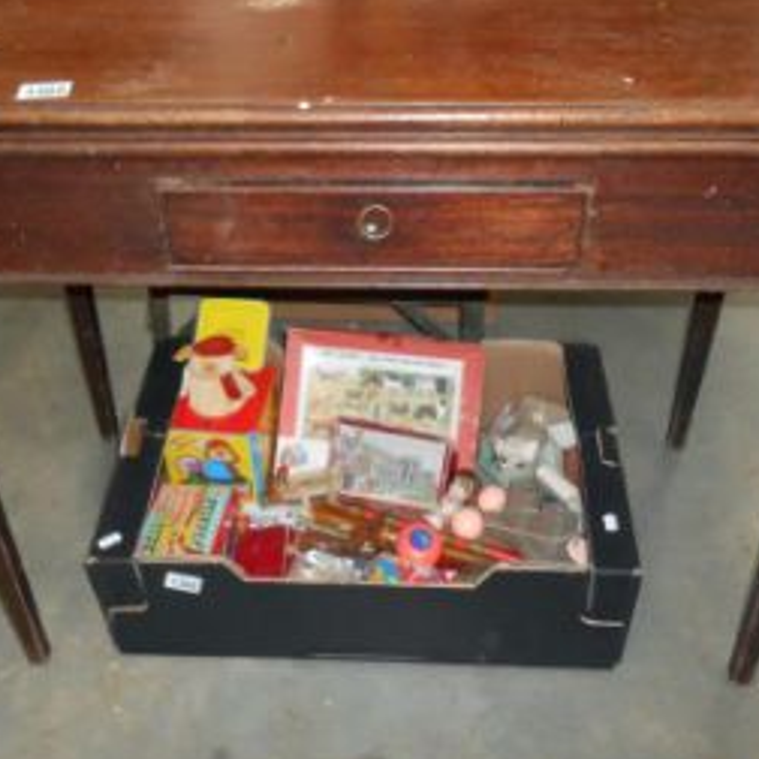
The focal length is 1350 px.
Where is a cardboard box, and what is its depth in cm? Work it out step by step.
Position in the image: (384, 612)
Endpoints: (94, 588), (630, 534)
Apparent size = √((630 - 94)² + (588 - 534)²) = 539 px
True size ≈ 52.0 cm
Depth = focal length × true size / apparent size = 1350 × 52.0 / 539 = 130.2 cm
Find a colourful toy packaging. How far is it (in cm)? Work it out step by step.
Position in the image: (224, 402)
Endpoints: (215, 483), (236, 302)
Apparent size = √((236 - 215)² + (483 - 302)²) = 182 px
True size ≈ 19.1 cm
Depth = focal length × true size / apparent size = 1350 × 19.1 / 182 = 141.7 cm
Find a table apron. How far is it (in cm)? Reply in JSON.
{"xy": [390, 215], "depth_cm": 97.9}
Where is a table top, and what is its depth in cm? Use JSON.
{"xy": [405, 28], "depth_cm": 103.2}
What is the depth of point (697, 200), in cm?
96.0
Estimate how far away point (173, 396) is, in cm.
146.4
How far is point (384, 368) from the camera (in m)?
1.411
